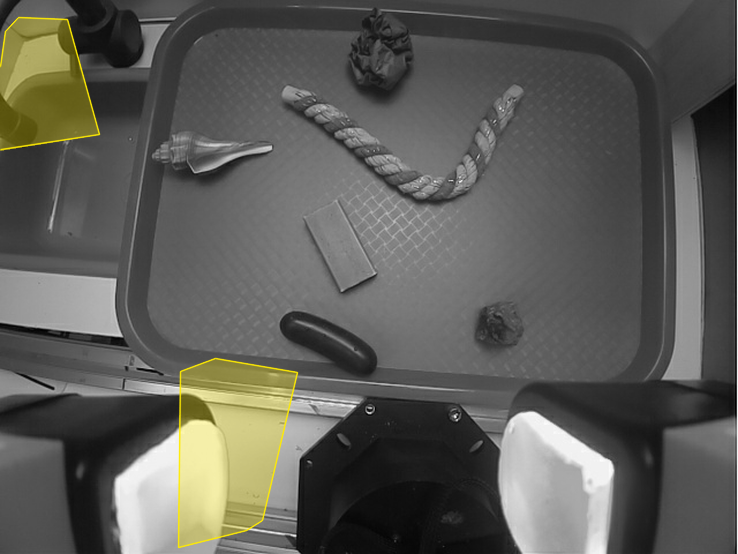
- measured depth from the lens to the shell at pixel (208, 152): 28.3 cm
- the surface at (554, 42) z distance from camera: 29.6 cm
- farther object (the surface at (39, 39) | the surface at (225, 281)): the surface at (39, 39)
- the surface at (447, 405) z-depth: 26.6 cm
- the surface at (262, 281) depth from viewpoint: 29.4 cm
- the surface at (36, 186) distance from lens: 36.0 cm
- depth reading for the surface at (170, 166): 30.5 cm
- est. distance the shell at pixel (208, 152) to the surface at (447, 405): 25.6 cm
